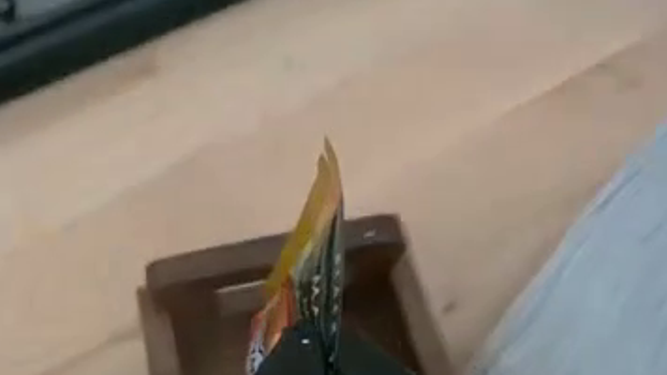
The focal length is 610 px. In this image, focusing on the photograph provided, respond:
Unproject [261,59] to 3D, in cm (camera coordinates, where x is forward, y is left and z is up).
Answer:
(26.3, 3.2, 5.5)

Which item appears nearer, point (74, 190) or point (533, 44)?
point (74, 190)

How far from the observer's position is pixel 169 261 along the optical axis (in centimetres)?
15.3

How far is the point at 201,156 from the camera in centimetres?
23.3

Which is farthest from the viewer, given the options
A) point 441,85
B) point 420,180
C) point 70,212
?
point 441,85

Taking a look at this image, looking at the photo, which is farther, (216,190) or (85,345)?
(216,190)

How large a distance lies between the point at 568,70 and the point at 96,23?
0.661 feet

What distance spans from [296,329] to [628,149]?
0.206 m

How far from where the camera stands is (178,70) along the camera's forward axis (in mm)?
254

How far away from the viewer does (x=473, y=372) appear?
0.667 ft

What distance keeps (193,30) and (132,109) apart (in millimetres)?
49

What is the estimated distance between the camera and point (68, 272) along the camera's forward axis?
202mm

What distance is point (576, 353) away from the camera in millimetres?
211

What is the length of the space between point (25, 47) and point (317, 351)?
19.8 centimetres

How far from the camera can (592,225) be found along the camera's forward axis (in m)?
0.240

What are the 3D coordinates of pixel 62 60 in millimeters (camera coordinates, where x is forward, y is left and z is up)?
(238, 110, 52)

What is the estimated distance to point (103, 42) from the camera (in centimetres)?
24.6

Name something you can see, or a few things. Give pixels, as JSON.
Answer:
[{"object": "yellow-orange tea sachet", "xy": [311, 248]}]
